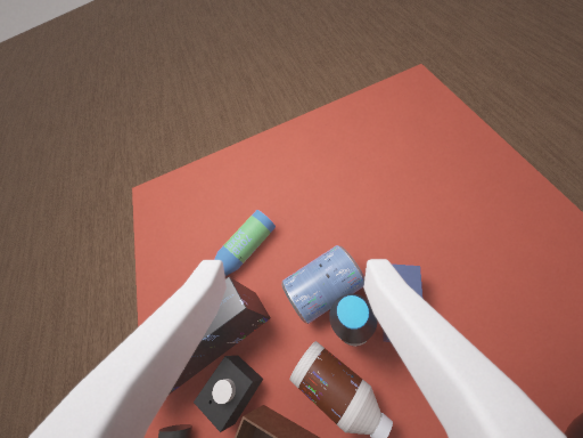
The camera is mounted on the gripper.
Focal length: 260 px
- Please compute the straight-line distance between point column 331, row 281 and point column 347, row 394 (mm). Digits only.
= 135
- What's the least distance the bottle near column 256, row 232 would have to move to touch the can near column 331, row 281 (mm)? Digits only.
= 86
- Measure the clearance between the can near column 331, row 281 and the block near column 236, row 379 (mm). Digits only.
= 102
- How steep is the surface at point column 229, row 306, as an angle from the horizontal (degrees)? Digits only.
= 0
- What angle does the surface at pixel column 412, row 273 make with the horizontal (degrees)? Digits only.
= 0
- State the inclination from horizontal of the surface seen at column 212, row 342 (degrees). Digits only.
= 90
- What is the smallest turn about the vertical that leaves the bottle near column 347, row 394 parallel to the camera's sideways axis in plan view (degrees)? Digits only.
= 38
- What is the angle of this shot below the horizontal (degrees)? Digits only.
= 61
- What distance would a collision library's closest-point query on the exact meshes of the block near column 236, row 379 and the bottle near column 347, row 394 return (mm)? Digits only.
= 48
